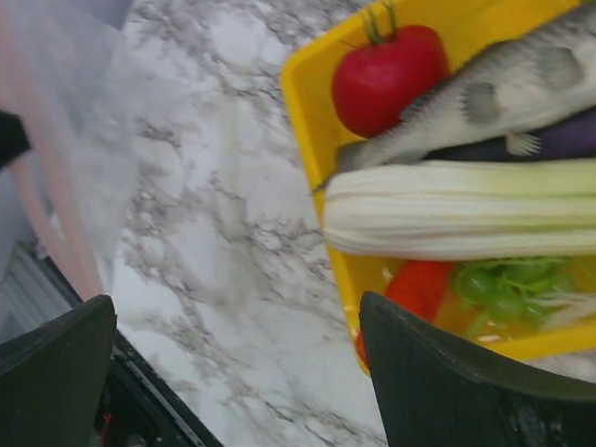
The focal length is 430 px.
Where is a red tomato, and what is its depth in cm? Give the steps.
Position in the image: (377, 79)
Opposite edges: (373, 45), (403, 108)
Apparent size = √((403 − 373)² + (108 − 45)²) = 70 px
Physical size ≈ 4.7 cm
Distance = focal length × physical size ÷ apparent size = 430 × 4.7 ÷ 70 = 28.9 cm
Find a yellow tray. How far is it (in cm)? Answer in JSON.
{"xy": [472, 14], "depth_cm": 30.5}
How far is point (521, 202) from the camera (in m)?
0.217
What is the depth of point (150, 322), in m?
0.479
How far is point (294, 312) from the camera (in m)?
0.377
